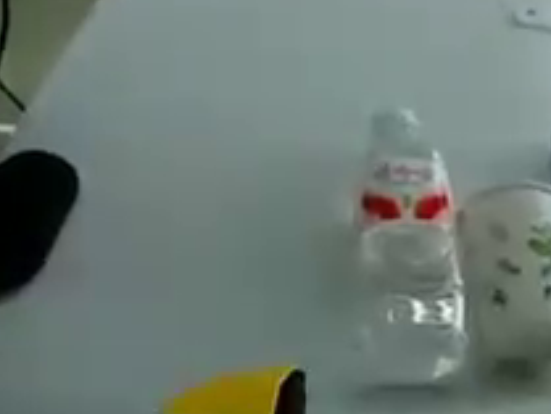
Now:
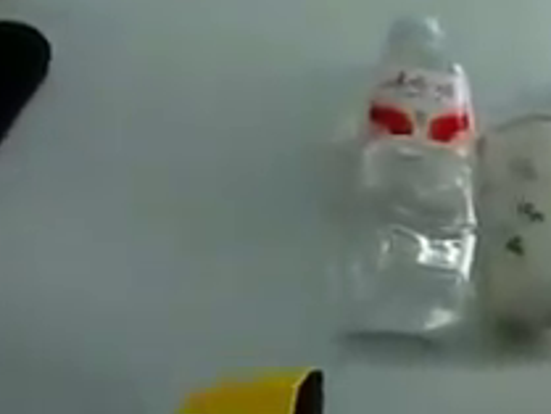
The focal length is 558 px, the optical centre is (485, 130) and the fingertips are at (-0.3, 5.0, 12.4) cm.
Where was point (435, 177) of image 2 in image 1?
[424, 248]
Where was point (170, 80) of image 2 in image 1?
[186, 189]
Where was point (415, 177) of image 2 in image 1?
[407, 251]
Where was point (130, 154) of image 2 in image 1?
[160, 257]
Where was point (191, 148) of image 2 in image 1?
[211, 246]
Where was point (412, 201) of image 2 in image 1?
[407, 271]
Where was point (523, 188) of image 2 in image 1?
[499, 248]
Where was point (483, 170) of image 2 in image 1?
[465, 237]
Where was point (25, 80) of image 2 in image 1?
[58, 204]
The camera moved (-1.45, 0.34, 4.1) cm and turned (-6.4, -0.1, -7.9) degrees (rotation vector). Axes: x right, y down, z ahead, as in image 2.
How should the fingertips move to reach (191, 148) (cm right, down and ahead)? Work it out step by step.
Match in image 1: (211, 246)
Lens distortion: too large to triangulate
Depth ~ 24.1 cm
Right of the camera ~ -14.1 cm
Down from the camera ~ 0.9 cm
From the fingertips = (right, down, depth) - fingertips = (-14.1, 0.9, 24.1) - (-0.3, 5.0, 12.4) = (-13.8, -4.1, 11.7) cm
Would closing now pinch that exact spot? no
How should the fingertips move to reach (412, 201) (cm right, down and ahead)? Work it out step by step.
Match in image 1: (407, 271)
Lens distortion: too large to triangulate
Depth ~ 23.8 cm
Right of the camera = (x - centre x) * depth / focal length = (412 - 485) * 23.8 / 558 = -3.1 cm
Down from the camera = (y - centre y) * depth / focal length = (201 - 130) * 23.8 / 558 = 3.0 cm
From the fingertips = (right, down, depth) - fingertips = (-3.1, 3.0, 23.8) - (-0.3, 5.0, 12.4) = (-2.8, -2.0, 11.4) cm
Would closing now pinch that exact spot? no
